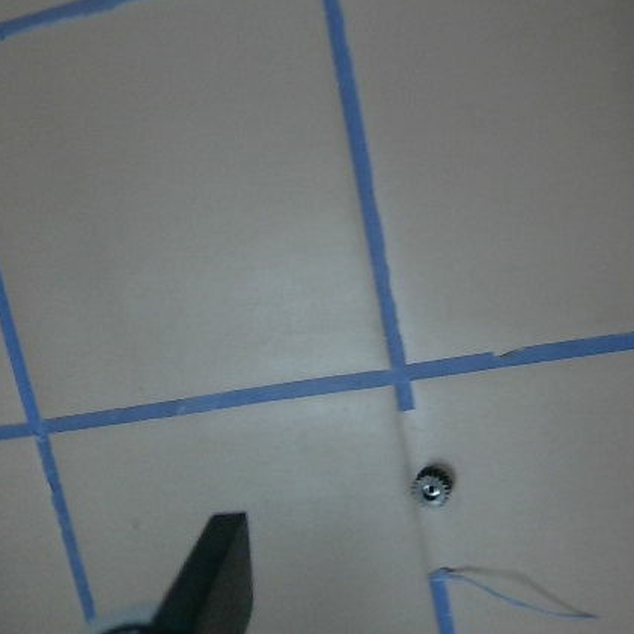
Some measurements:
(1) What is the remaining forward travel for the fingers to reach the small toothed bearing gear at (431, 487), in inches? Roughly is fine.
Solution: The forward offset of the small toothed bearing gear at (431, 487) from the gripper's fingertips along the approach axis is 9in.
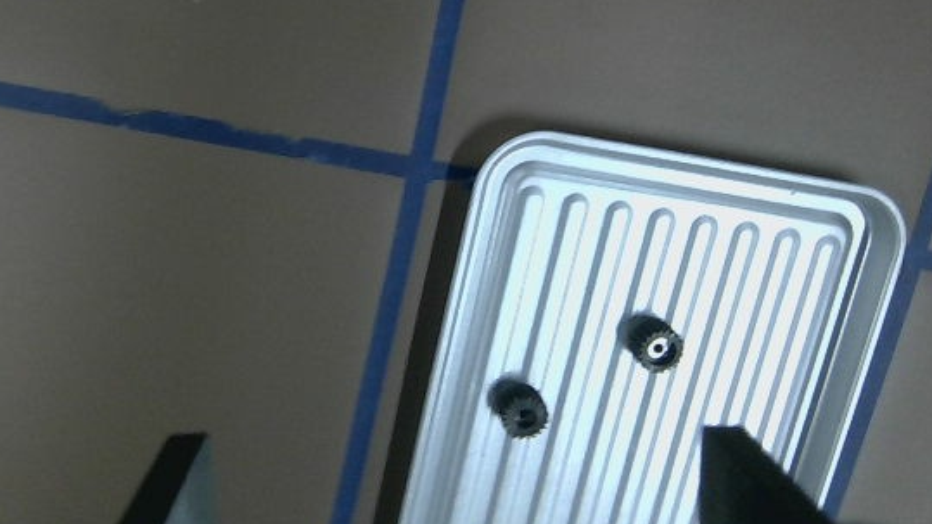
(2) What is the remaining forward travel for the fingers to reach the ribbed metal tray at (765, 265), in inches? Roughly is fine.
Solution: The forward offset of the ribbed metal tray at (765, 265) from the gripper's fingertips along the approach axis is 8in.
